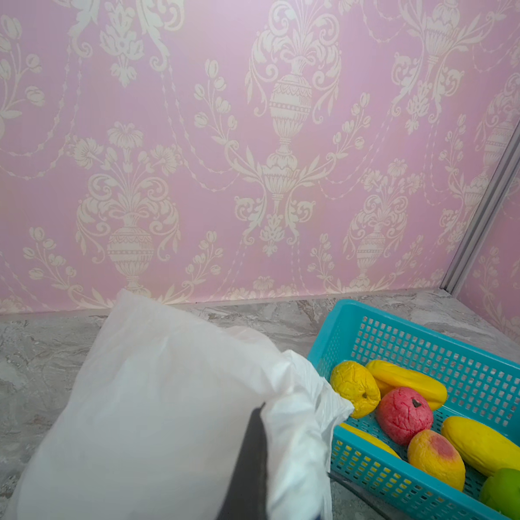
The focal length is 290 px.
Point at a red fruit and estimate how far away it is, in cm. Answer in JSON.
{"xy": [403, 412], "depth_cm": 42.4}
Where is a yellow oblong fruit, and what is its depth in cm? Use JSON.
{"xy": [394, 376], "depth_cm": 48.9}
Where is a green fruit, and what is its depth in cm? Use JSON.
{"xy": [513, 492], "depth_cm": 33.7}
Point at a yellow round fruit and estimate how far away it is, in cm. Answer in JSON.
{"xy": [351, 380], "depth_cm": 44.8}
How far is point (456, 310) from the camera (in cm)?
79.9
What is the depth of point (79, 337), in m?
0.509
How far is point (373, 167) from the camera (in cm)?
66.1
